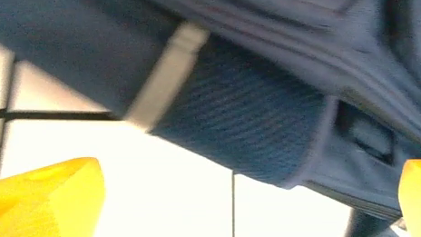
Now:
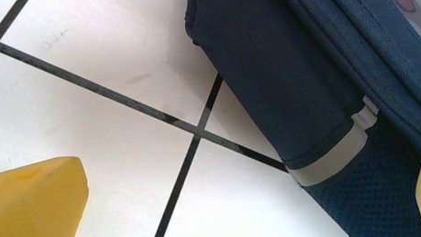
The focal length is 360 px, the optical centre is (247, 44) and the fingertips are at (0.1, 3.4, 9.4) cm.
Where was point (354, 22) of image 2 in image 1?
out of view
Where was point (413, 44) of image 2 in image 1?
out of view
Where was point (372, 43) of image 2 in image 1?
out of view
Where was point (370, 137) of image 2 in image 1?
[201, 55]
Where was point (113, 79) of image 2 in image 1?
out of view
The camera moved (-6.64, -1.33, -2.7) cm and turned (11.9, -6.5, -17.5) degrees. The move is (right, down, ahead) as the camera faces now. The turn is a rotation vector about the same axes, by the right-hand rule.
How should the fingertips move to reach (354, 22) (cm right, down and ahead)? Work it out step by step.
Same point in image 1: out of view, so can't triangulate
Estimated depth: about 16.1 cm
Right of the camera = (x - centre x) * depth / focal length = (354 - 247) * 16.1 / 360 = 4.8 cm
Down from the camera = (y - centre y) * depth / focal length = (22 - 44) * 16.1 / 360 = -1.0 cm
Offset = (right, down, depth) - fingertips = (4.8, -1.0, 16.1) - (0.1, 3.4, 9.4) = (4.7, -4.4, 6.7) cm
Is that point where the fingertips would close? no
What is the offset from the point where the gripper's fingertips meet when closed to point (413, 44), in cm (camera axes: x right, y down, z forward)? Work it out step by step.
Same point in image 1: out of view, so can't triangulate
Estimated depth: about 16.9 cm
Right of the camera = (x - centre x) * depth / focal length = (413 - 247) * 16.9 / 360 = 7.8 cm
Down from the camera = (y - centre y) * depth / focal length = (44 - 44) * 16.9 / 360 = 0.0 cm
Offset = (right, down, depth) - fingertips = (7.8, 0.0, 16.9) - (0.1, 3.4, 9.4) = (7.7, -3.4, 7.5) cm
Is that point where the fingertips would close? no
